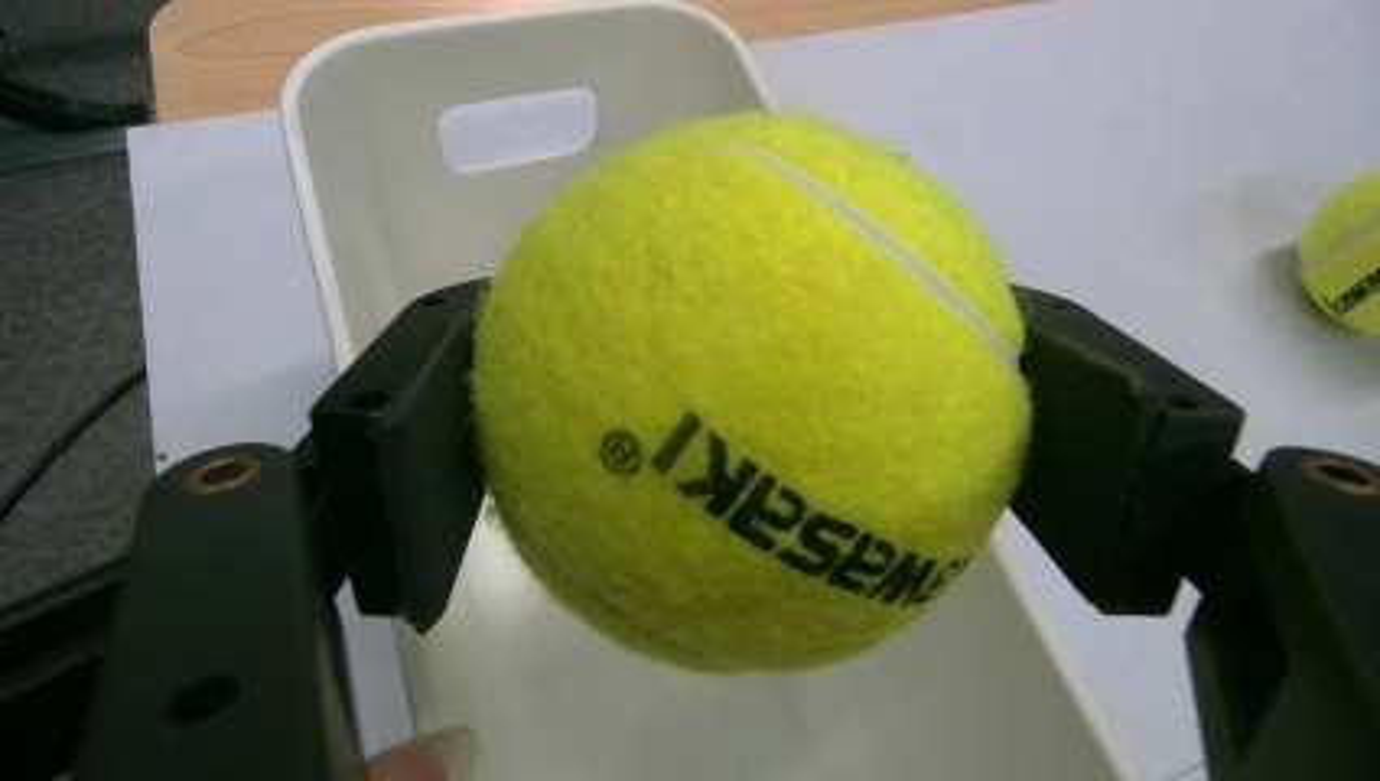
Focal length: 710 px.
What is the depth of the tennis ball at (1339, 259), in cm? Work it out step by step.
Actual size ≈ 4.8 cm
Edges: (1339, 190), (1339, 320)
Size in pixels = 320 - 190 = 130 px
Depth = focal length × actual size / size in pixels = 710 × 4.8 / 130 = 26.2 cm
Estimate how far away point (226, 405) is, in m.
0.210
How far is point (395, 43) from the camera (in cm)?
15.6
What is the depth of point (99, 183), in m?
0.989
